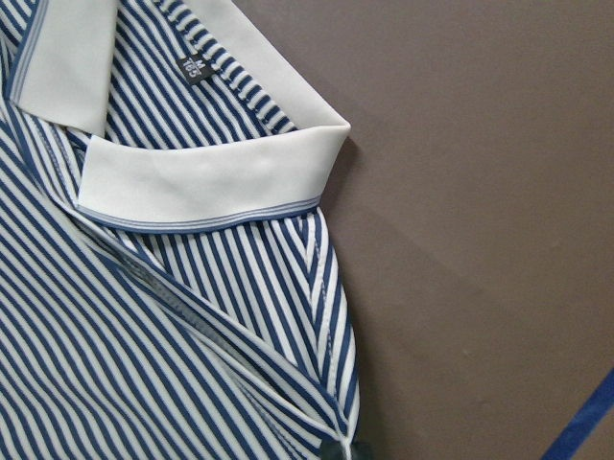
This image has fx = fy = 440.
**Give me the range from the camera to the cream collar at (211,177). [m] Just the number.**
0.211

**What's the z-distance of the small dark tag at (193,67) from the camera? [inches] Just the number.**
8.7

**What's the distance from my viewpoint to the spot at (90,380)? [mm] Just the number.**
206

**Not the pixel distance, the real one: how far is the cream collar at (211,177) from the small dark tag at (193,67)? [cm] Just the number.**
5.8

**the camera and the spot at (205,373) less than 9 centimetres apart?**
No

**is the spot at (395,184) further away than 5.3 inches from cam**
Yes

